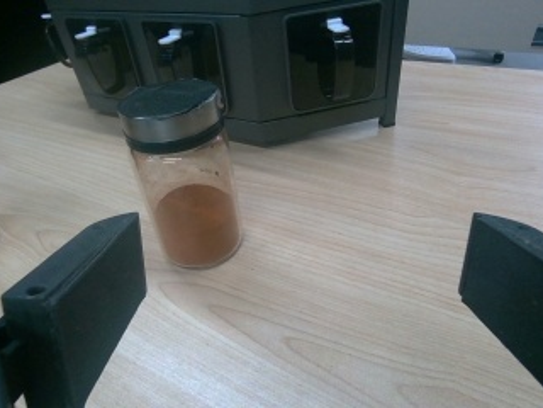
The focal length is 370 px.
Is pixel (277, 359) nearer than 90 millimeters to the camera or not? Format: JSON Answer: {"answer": false}
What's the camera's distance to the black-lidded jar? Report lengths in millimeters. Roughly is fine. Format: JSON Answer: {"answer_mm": 202}
